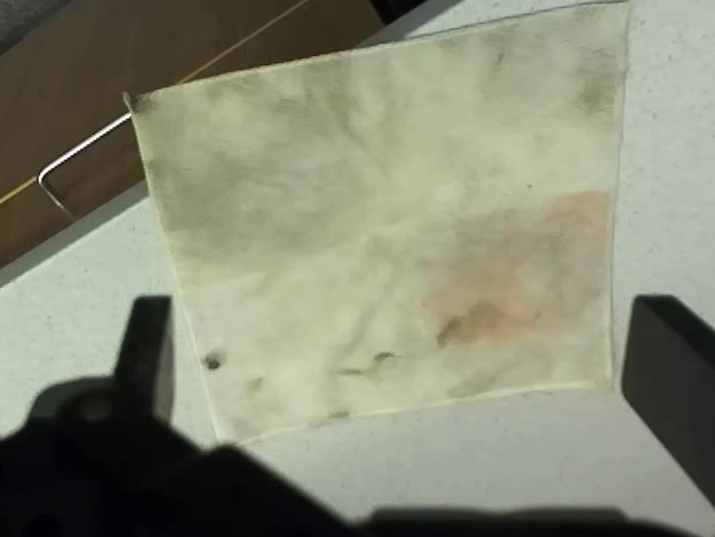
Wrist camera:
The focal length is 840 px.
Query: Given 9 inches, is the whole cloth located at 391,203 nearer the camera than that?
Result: no
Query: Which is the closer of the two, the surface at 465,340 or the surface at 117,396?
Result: the surface at 117,396
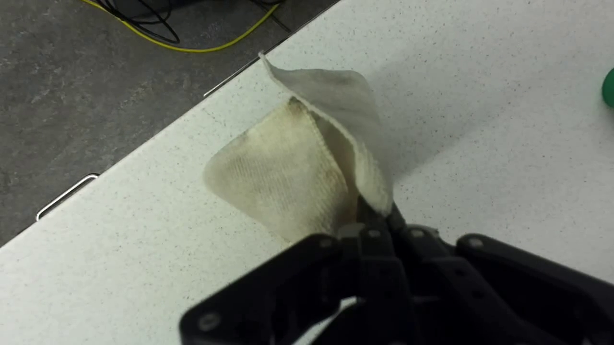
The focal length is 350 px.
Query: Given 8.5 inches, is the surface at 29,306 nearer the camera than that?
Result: no
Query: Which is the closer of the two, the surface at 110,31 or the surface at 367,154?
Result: the surface at 367,154
